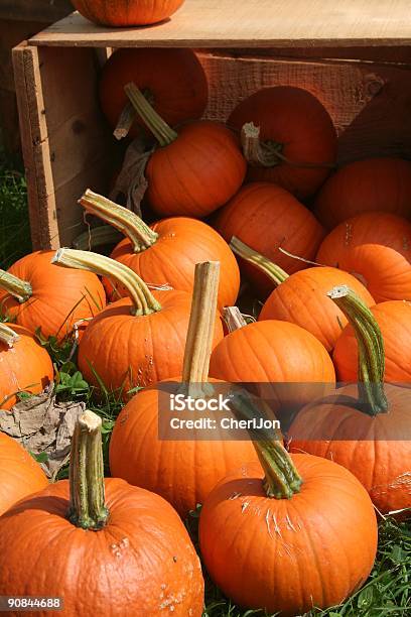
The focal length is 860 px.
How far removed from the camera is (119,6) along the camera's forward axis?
3.12 m

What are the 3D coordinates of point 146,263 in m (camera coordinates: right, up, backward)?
(-0.21, 0.16, -3.05)

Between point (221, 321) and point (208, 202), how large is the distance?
66 centimetres

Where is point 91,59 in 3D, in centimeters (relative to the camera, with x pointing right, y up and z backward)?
(-49, 105, -366)

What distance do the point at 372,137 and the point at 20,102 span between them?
1.58 m

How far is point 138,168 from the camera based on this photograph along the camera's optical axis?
3.43 meters

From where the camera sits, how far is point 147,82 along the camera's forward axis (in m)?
3.60

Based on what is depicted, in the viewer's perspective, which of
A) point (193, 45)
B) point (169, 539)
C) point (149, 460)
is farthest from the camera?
point (193, 45)

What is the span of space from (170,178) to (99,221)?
0.46m

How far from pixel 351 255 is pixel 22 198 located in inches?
77.7

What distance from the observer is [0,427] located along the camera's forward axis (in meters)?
2.54

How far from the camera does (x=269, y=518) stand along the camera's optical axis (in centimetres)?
187

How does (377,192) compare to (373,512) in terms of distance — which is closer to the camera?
(373,512)

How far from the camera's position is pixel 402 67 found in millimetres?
3775

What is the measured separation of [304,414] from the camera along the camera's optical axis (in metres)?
2.35

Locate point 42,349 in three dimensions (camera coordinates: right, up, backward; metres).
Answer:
(-0.53, -0.13, -2.82)

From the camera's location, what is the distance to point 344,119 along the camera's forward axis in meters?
3.89

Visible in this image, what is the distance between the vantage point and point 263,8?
3309 millimetres

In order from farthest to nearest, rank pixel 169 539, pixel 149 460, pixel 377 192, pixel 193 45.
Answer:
pixel 377 192, pixel 193 45, pixel 149 460, pixel 169 539

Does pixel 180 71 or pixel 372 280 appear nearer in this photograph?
pixel 372 280

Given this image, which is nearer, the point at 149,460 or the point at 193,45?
the point at 149,460

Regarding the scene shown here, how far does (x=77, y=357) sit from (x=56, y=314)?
0.17m

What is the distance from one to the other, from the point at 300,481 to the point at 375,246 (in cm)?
136
